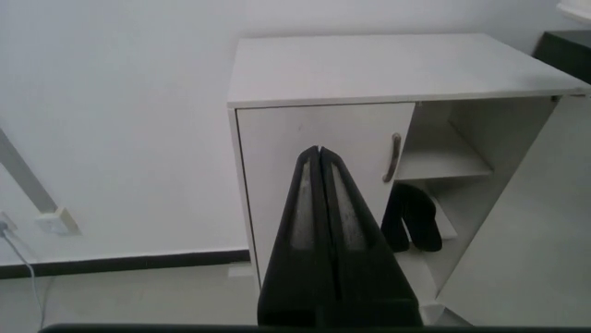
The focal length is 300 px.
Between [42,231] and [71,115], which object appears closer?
[71,115]

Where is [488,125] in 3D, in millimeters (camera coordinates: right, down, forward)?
(345, -78, 538)

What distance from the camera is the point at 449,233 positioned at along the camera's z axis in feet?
2.14

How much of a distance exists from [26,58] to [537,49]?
3.035ft

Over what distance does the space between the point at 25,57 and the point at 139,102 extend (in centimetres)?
18.3

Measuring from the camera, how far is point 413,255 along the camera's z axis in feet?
2.66

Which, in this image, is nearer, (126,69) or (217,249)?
(126,69)

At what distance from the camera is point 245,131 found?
1.140 ft

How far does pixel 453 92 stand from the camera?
35.5 centimetres

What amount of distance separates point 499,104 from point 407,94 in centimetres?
26.8

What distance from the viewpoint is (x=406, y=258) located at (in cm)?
80.6

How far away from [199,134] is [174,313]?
50.6cm

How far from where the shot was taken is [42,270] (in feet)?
2.82

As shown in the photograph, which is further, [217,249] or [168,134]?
[217,249]

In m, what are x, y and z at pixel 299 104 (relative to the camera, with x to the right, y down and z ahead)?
(0.006, -0.072, 0.338)

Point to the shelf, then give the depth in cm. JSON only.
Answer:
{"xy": [448, 162], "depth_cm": 54.6}

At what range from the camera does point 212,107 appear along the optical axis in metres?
0.60

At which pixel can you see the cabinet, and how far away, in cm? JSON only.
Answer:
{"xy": [388, 65], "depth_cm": 40.6}

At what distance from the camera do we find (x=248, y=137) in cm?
35.3
